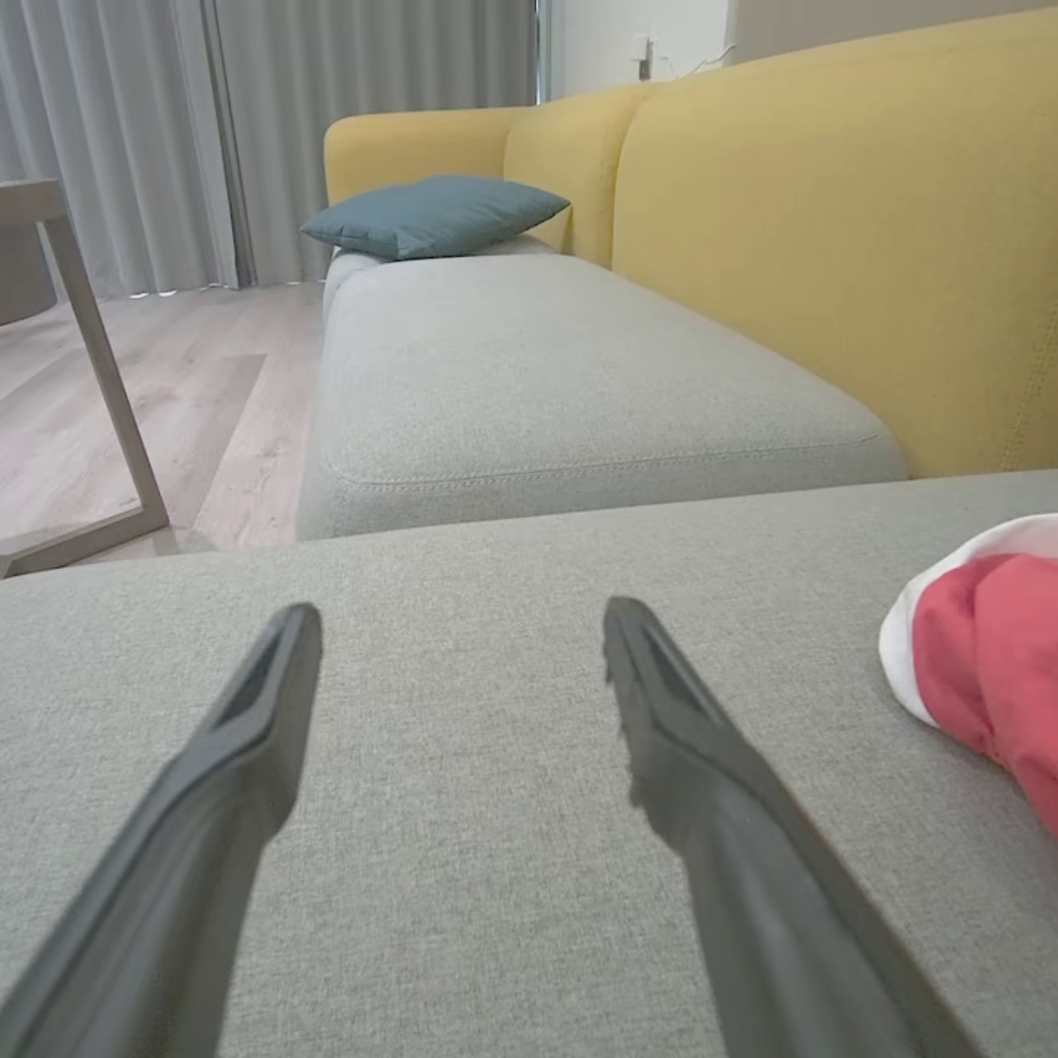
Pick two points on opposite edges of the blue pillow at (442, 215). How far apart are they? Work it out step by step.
True span ≈ 65.2 cm
Endpoints: (303, 227), (566, 206)
Span in pixels = sqrt((566 - 303)^2 + (227 - 206)^2) = 264 px
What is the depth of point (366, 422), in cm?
69.4
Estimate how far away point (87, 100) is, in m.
3.090
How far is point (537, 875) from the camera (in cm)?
22.5
